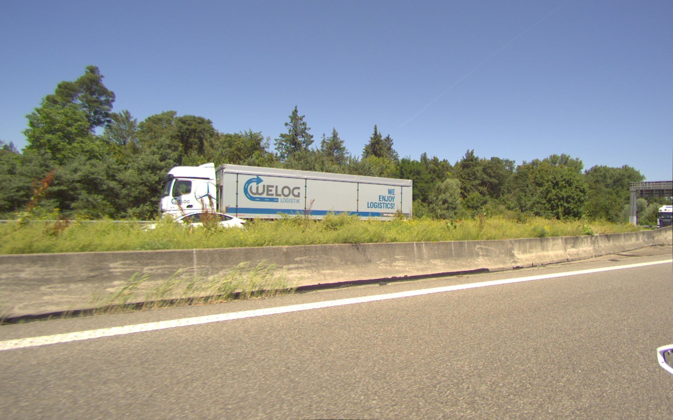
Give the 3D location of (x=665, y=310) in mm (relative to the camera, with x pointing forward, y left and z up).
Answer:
(5442, -5146, -1481)

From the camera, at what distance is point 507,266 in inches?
386

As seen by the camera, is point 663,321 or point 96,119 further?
point 96,119

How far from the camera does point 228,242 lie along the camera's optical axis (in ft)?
21.0

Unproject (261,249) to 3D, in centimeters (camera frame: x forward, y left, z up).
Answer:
(646, 146, -67)

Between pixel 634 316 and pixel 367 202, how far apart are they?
62.0 feet

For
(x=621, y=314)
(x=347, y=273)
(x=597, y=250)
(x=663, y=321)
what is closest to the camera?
(x=663, y=321)

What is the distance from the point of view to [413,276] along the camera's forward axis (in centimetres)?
790

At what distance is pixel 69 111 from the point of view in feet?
131

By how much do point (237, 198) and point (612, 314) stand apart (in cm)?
1723

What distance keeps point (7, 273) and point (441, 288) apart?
670cm

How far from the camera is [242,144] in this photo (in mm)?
58126

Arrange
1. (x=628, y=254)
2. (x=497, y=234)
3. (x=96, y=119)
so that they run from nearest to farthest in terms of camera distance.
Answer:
(x=497, y=234), (x=628, y=254), (x=96, y=119)

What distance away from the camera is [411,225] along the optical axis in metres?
9.48

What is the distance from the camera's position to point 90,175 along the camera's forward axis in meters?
33.8

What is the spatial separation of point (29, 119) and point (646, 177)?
94.9 m

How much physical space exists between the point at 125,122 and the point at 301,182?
241ft

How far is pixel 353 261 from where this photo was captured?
748cm

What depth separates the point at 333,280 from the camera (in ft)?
22.5

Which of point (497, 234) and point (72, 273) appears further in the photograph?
point (497, 234)

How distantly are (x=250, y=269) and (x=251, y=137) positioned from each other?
55643 mm

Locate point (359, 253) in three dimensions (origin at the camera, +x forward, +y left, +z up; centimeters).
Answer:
(754, -44, -87)
